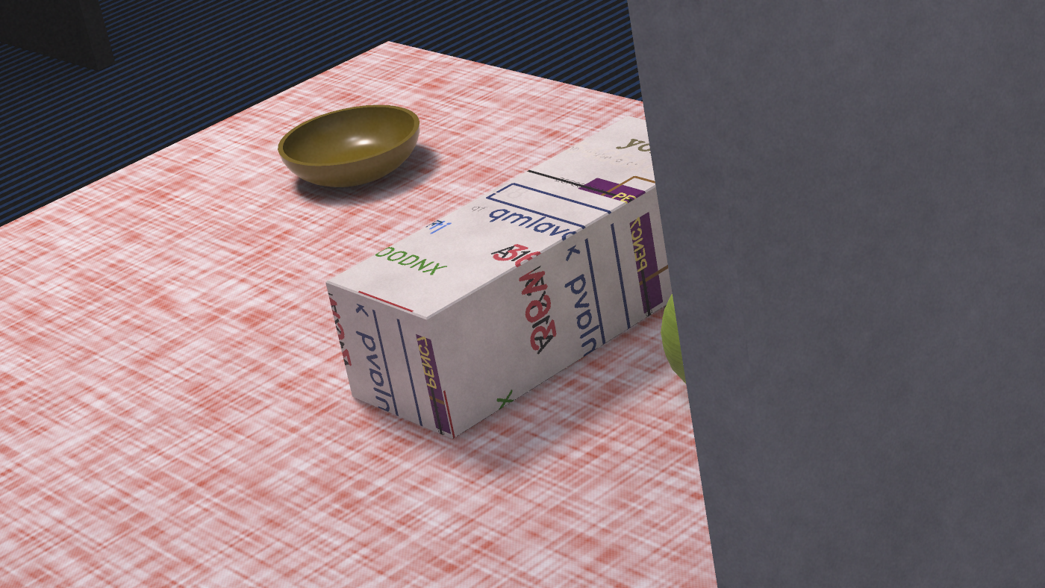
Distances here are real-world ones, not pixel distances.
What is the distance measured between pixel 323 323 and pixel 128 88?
9.723 ft

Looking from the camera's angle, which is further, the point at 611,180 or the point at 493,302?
the point at 611,180

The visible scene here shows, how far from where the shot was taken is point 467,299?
38.49 inches

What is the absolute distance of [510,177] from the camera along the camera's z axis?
4.061ft

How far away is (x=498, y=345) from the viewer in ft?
3.273

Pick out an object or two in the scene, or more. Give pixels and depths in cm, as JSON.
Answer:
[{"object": "bowl", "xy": [350, 145], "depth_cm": 130.2}]

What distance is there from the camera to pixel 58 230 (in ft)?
4.192

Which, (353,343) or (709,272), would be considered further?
(353,343)

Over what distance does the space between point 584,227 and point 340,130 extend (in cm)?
32.4

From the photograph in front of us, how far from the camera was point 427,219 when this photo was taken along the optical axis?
120.6cm

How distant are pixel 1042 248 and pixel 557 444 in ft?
1.543

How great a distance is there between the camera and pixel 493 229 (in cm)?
103.2

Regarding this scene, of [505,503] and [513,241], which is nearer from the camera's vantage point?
[505,503]

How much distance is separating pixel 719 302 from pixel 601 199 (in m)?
0.588

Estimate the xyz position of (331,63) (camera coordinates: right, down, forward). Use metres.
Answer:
(-0.342, -0.413, 3.929)

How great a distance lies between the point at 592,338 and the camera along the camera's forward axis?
104.0 centimetres

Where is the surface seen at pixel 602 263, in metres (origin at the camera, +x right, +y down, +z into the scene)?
(0.038, -0.014, 1.033)

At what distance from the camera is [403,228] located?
47.28 inches
